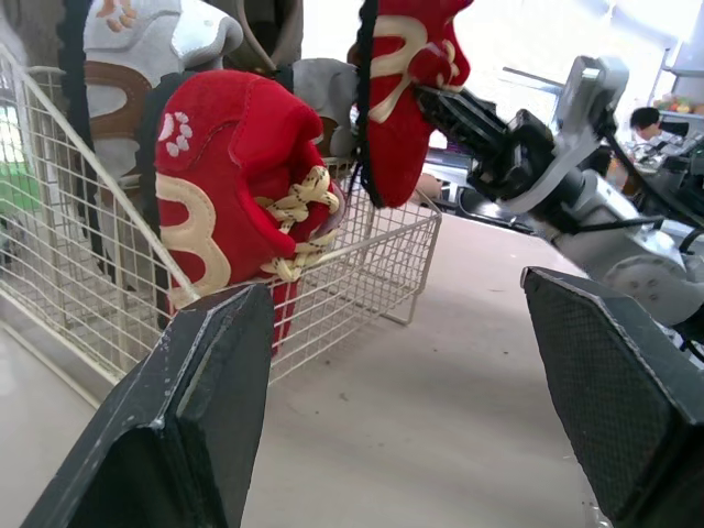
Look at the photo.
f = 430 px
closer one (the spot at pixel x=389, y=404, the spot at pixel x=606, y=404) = the spot at pixel x=606, y=404
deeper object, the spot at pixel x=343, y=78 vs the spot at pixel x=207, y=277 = the spot at pixel x=343, y=78
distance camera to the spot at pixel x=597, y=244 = 31.7 cm
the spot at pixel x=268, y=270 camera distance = 20.3 cm
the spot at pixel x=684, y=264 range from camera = 30.7 cm
